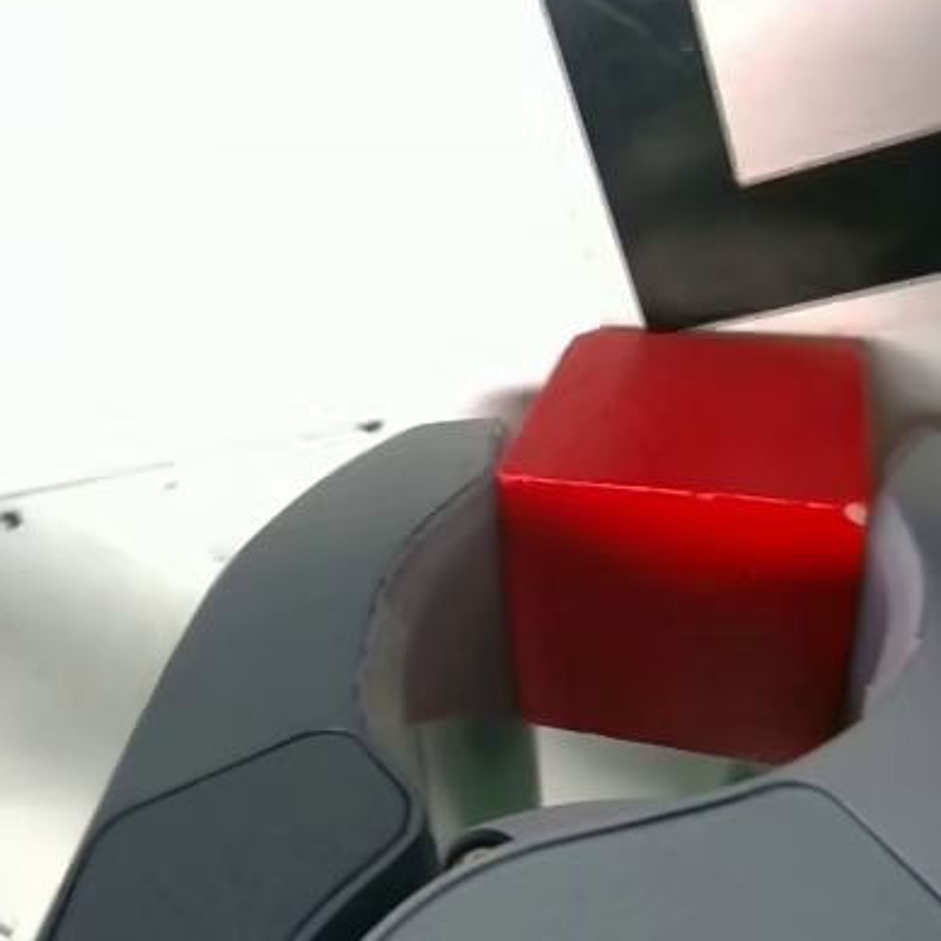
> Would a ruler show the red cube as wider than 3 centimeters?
yep
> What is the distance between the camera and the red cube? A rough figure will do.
11 centimeters
